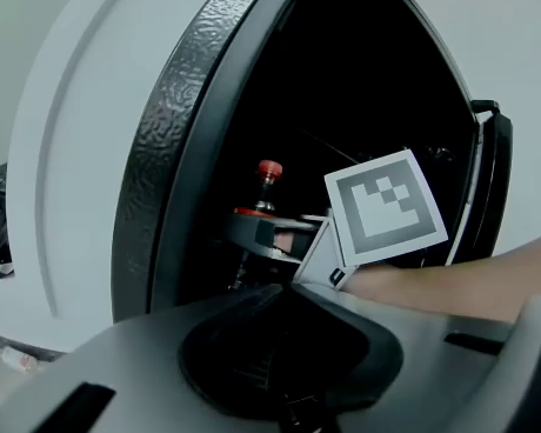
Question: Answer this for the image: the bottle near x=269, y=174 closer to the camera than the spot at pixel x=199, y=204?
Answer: no

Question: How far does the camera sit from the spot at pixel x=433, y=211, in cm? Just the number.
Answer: 7.9

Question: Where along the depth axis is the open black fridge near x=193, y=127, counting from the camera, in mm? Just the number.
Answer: 63

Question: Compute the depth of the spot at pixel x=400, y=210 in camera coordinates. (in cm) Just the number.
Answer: 8.9

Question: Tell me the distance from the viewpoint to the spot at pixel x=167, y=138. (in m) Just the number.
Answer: 0.061

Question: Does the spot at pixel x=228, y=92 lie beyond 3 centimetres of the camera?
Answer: yes

